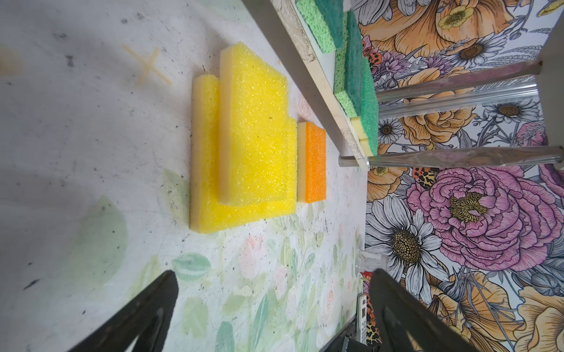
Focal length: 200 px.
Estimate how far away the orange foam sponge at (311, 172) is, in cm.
29.1
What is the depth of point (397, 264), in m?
0.716
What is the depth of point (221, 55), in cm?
15.7
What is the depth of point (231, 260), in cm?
19.5
